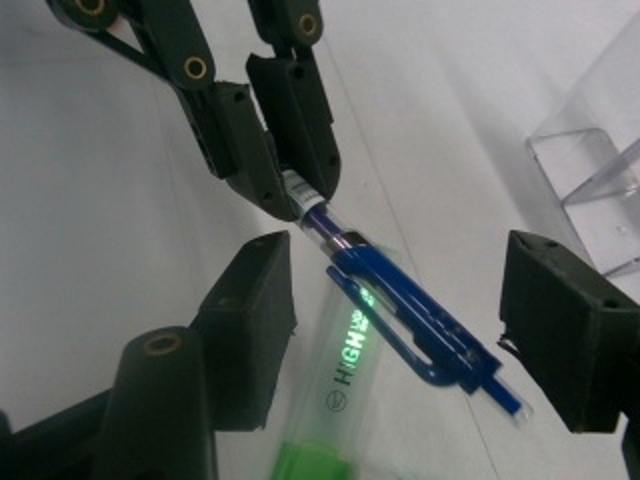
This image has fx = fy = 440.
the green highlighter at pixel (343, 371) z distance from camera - 15.6 cm
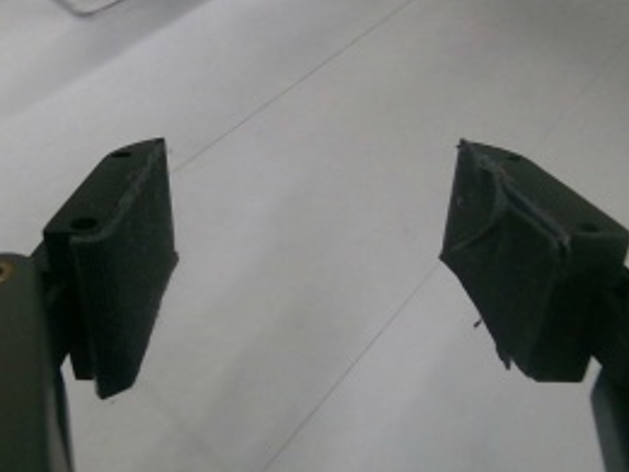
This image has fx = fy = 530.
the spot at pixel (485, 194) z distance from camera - 10.2 cm
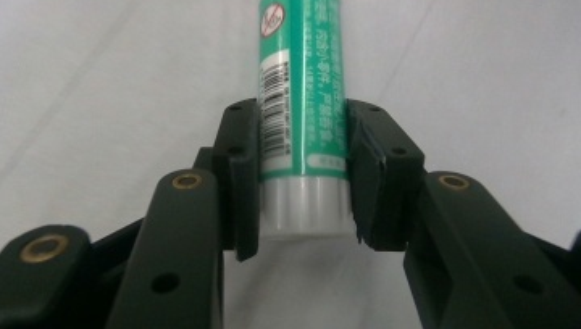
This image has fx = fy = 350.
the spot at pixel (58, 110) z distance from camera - 11.3 cm
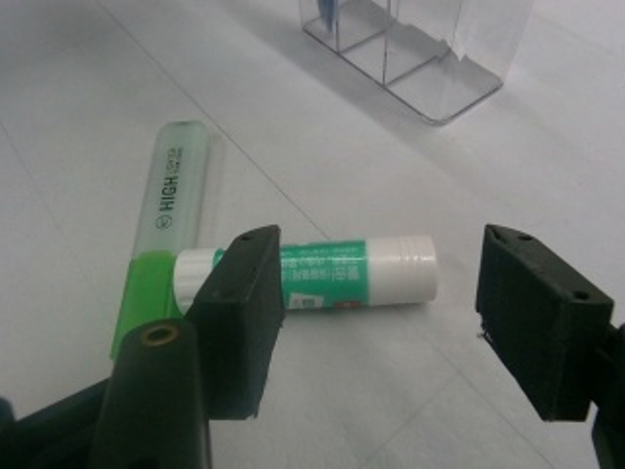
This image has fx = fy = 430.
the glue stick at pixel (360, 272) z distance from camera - 15.2 cm
